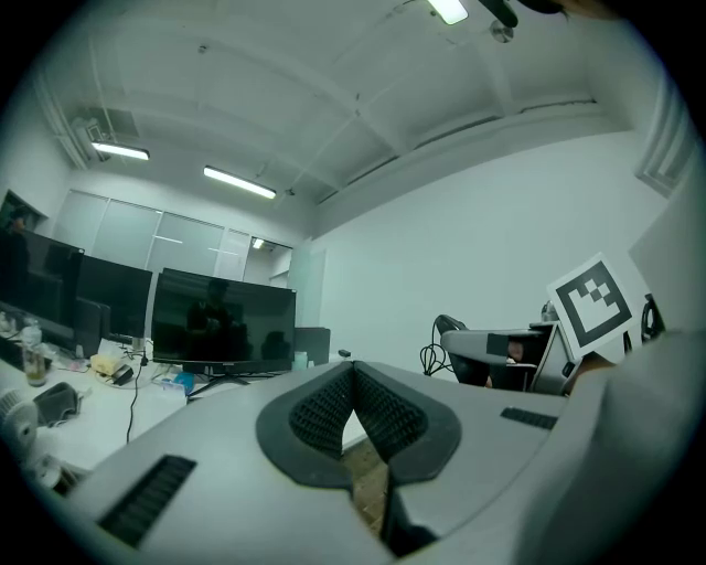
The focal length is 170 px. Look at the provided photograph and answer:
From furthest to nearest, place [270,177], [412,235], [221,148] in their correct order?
[270,177] > [221,148] > [412,235]

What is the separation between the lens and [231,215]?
9.901ft

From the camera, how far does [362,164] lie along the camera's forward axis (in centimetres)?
315.8

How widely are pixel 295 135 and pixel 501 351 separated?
3762mm

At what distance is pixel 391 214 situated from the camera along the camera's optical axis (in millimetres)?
2227

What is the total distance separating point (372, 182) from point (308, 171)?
1359 mm

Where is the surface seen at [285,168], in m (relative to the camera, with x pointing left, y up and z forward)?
(1.549, 2.581, 3.217)

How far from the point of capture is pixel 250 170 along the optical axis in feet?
10.237

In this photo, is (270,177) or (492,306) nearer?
(492,306)

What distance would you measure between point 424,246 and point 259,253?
3525 mm

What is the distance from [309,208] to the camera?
443.4cm

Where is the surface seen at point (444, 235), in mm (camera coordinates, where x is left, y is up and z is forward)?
(-978, 494, 1634)

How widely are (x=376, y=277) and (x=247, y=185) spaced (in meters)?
2.742

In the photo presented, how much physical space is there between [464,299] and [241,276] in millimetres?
3800

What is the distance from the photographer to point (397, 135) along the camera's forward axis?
86.10 inches

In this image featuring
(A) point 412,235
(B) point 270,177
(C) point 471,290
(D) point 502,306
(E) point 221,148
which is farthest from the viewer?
(B) point 270,177

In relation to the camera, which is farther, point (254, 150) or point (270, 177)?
point (270, 177)

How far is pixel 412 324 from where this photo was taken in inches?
67.59

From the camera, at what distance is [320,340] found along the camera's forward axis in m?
1.048

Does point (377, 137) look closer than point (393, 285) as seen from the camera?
No

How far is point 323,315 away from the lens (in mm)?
2862

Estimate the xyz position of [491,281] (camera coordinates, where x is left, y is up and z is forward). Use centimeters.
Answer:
(-123.0, -0.5, 123.6)

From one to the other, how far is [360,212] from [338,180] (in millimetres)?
1153
